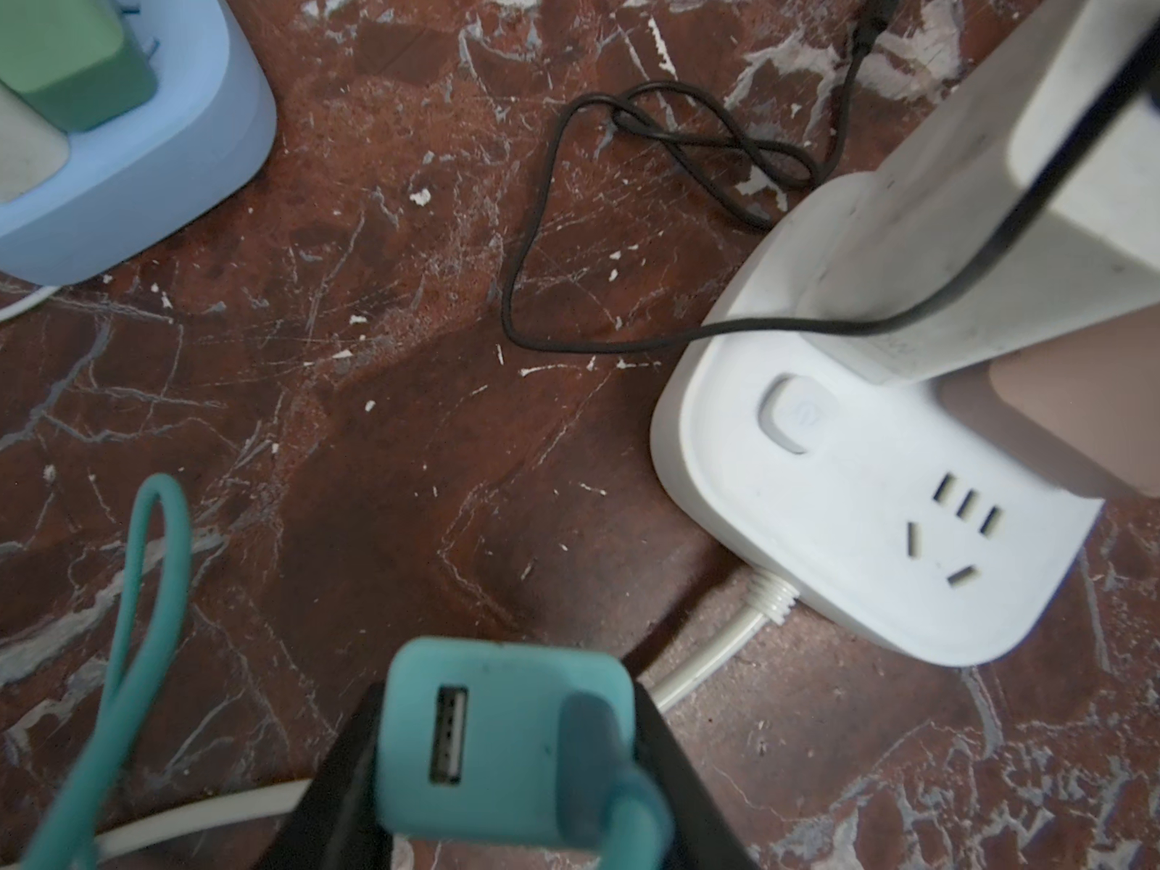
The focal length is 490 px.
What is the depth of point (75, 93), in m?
0.112
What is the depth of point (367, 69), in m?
0.161
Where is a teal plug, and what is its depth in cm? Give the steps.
Pixel: (506, 729)
Endpoints: (379, 726), (635, 766)
Apparent span = √((635 - 379)² + (766 - 726)²) = 259 px
True span ≈ 3.8 cm
Depth = focal length · true span / apparent span = 490 · 3.8 / 259 = 7.2 cm
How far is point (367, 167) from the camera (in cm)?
15.8
